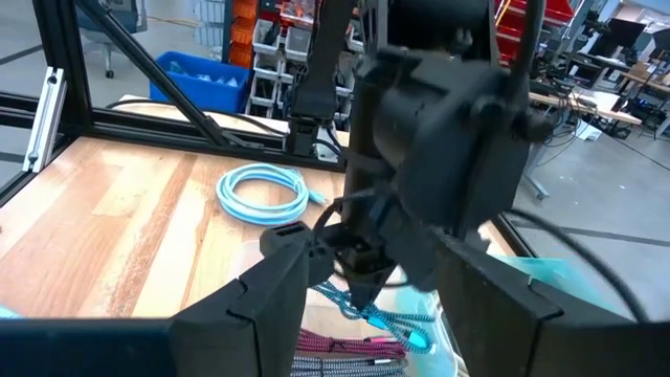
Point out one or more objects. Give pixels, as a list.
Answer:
- held cable (386,315)

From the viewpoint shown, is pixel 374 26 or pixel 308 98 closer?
pixel 374 26

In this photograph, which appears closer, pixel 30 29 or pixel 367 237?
pixel 367 237

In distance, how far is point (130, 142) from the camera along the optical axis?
1.845 ft

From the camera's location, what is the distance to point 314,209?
0.534 m

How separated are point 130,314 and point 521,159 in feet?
1.195

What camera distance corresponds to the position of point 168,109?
0.664 metres

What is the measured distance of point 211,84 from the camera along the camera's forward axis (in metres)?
2.082

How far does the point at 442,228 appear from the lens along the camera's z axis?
6.54 inches

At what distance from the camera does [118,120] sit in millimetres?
578

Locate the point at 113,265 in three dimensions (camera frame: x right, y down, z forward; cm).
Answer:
(-24.6, 8.1, 37.1)

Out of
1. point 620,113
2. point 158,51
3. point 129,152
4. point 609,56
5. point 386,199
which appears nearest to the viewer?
point 386,199

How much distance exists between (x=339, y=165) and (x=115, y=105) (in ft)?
1.450

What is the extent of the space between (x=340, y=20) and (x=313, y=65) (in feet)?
0.254

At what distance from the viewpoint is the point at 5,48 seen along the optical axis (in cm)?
264.4

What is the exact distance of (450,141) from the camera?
14.7 centimetres

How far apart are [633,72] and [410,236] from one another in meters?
5.723

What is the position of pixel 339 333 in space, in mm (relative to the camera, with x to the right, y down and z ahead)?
(3, 155, 370)
